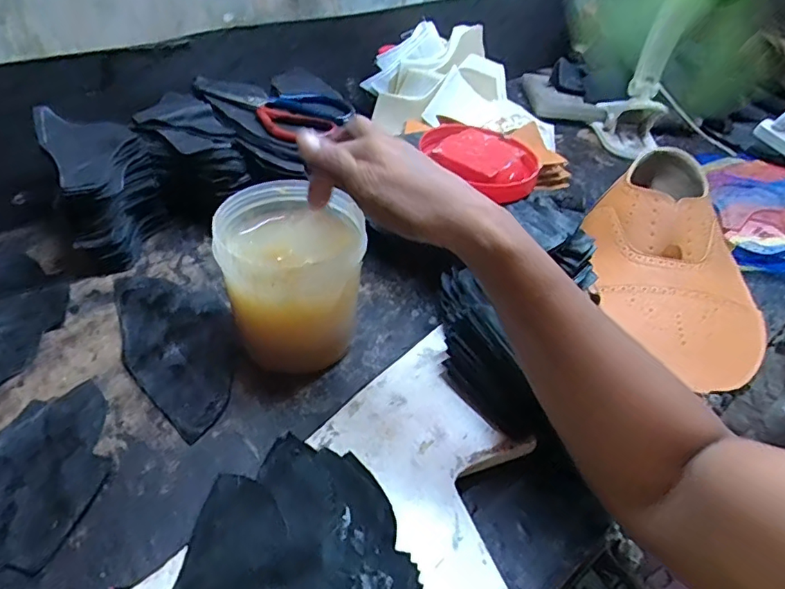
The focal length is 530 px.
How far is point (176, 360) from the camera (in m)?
0.476
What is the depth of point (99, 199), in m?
0.511
